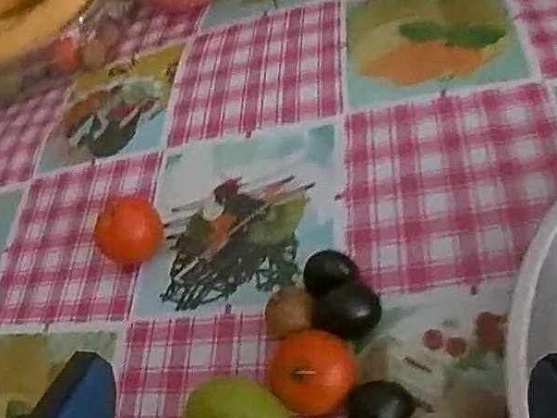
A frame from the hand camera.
Picture the camera frozen in place: which way must the lone tangerine move to reach the horizontal centre of the image?
right
Hey, can you tell me if the lone tangerine is wider than 0.8 in? Reply YES or NO.
YES
